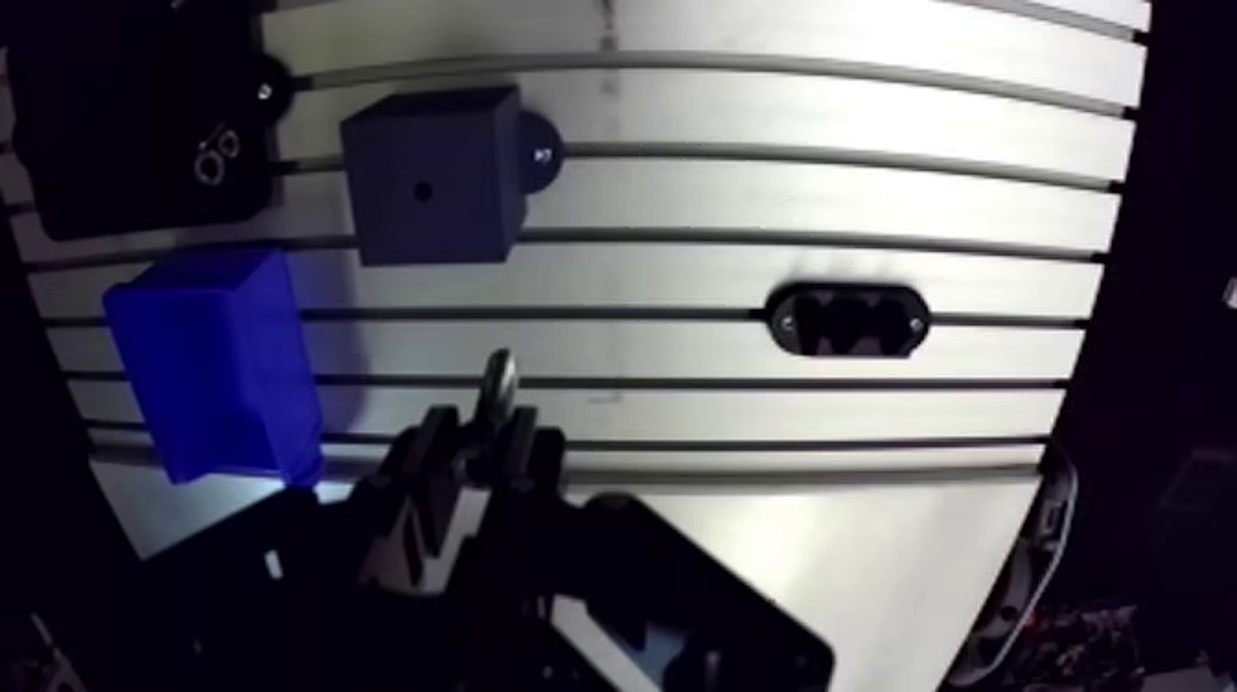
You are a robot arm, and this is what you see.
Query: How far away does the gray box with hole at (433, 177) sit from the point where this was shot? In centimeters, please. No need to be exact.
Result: 31
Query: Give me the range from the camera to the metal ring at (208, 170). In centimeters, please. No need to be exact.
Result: 37
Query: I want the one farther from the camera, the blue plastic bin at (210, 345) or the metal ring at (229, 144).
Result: blue plastic bin
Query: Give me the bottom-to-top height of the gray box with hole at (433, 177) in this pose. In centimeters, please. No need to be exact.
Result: 7
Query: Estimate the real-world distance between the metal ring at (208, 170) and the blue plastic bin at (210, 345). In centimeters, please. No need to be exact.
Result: 13
